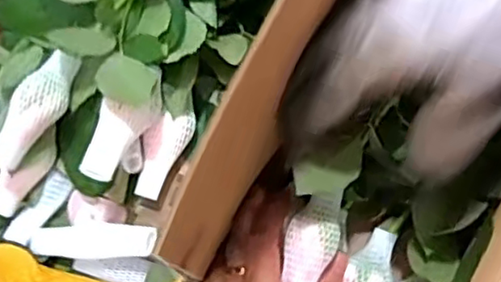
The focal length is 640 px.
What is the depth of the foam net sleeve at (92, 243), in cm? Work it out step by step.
Opposite edges: (29, 242), (155, 241)
True size ≈ 8.8 cm
Size in pixels = √((155 - 29)² + (242 - 241)²) = 126 px
Distance from the camera = focal length × true size / size in pixels = 640 × 8.8 / 126 = 44.7 cm
